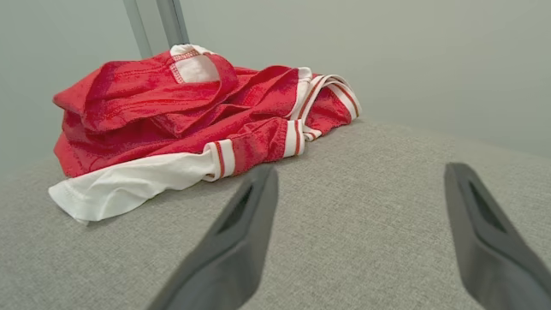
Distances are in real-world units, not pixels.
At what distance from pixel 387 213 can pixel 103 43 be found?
37.50 inches

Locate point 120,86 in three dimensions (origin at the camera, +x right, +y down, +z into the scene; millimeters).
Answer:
(-133, -60, 389)

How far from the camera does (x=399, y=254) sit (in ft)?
0.825

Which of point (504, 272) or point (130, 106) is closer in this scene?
point (504, 272)

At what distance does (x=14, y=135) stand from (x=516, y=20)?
0.999 m

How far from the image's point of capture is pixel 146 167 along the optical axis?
34.2 centimetres

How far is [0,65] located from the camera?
0.929 metres

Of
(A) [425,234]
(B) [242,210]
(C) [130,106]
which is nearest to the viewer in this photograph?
(B) [242,210]

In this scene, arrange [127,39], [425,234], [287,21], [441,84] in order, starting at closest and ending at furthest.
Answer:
[425,234], [441,84], [287,21], [127,39]

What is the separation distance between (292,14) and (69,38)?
50.7cm

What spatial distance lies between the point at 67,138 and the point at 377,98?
551mm

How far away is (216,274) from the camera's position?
3.12 inches

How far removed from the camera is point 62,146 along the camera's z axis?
42.3 centimetres

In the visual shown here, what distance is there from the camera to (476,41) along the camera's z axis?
0.608m

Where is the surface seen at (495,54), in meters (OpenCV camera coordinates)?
(0.334, -0.153, 0.594)

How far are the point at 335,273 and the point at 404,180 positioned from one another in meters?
0.111

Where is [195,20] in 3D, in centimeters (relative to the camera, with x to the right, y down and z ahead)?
(-19.8, -34.2, 110.0)

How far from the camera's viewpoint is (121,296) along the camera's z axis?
0.895ft

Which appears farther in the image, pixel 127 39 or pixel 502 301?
pixel 127 39

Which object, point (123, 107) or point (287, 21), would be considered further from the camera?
point (287, 21)

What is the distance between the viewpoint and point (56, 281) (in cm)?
30.0

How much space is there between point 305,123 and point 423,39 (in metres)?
0.370

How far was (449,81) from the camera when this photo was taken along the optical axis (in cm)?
66.9
